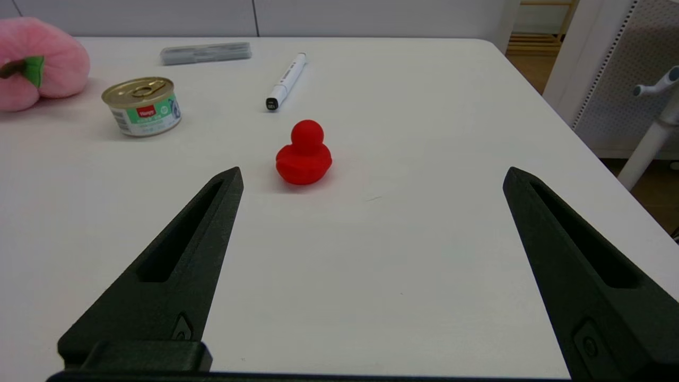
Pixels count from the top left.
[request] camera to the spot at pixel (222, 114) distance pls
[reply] about 43.3 centimeters
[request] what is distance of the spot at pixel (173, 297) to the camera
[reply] about 7.6 centimeters
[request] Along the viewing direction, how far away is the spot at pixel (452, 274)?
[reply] about 26.1 centimeters
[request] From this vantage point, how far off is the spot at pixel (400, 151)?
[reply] about 37.3 centimeters
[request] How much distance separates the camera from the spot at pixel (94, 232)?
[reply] about 29.3 centimeters
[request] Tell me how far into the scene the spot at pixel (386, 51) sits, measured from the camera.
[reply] about 58.5 centimeters
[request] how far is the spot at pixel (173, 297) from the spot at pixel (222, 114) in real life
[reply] about 39.4 centimeters
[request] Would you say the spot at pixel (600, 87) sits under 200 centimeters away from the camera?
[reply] yep
